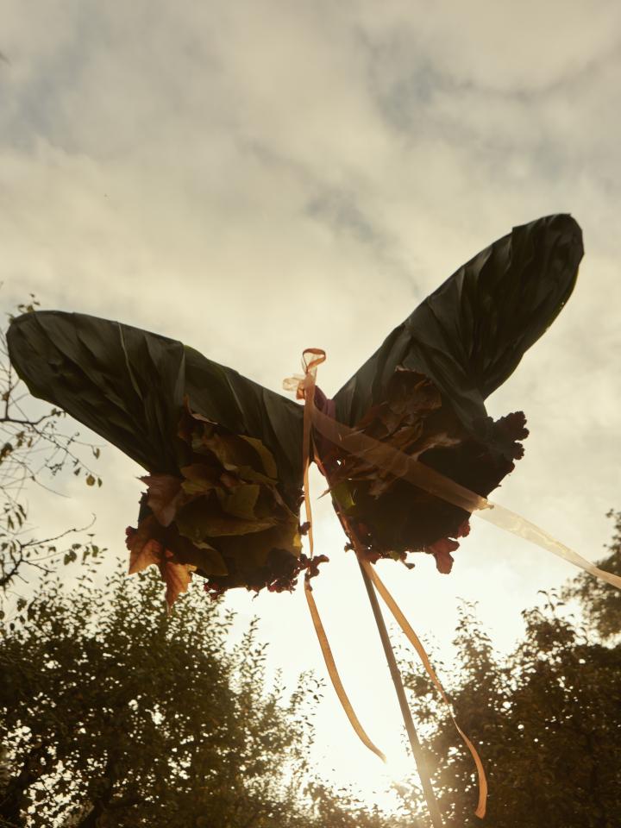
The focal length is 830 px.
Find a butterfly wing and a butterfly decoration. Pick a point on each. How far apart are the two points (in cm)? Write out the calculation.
Butterfly wing: pixel (452, 385), depth ≈ 78.1 cm
Butterfly decoration: pixel (271, 438), depth ≈ 80.4 cm
Offset across the image ≈ 17.9 cm
Depth offset = 80.4 − 78.1 = 2.3 cm
Straight-line distance = √(offset across the image² + depth offset²) = √(17.9² + 2.3²) = 18.0 cm
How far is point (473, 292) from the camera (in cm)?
81.6
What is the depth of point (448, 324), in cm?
81.0
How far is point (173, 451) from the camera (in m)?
0.788
